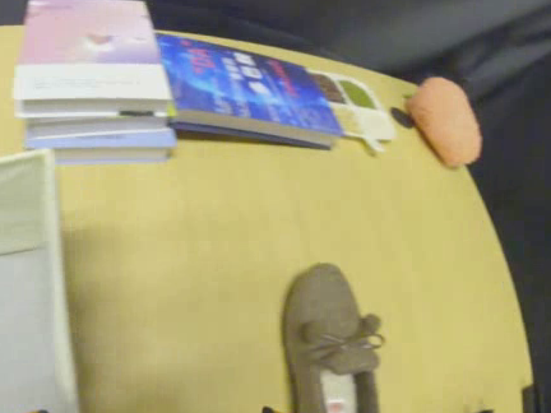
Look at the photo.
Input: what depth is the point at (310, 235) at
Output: 50.6 centimeters
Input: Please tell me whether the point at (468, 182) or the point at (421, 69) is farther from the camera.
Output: The point at (421, 69)
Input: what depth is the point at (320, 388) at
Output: 33.6 centimeters
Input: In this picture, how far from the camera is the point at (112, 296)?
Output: 35.3 centimeters
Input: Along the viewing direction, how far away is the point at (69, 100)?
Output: 36.5 centimeters
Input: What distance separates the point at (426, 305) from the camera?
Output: 52.3 centimeters
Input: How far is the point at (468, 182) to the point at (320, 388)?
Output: 61.5 centimeters
